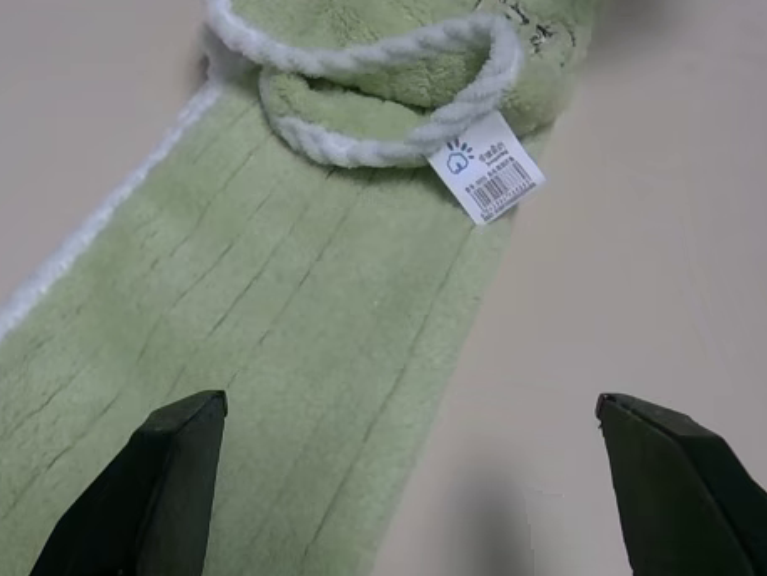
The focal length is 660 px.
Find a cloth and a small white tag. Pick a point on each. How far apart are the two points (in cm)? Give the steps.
Cloth: at (273, 278), depth ≈ 16.4 cm
Small white tag: at (486, 166), depth ≈ 16.2 cm
Gap in the image plane ≈ 5.9 cm
Depth gap = 16.4 - 16.2 = 0.2 cm
Total distance = √(gap in the image plane² + depth gap²) = √(5.9² + 0.2²) = 5.9 cm
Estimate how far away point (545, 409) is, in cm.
18.0
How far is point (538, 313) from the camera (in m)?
0.196
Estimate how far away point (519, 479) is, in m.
0.169
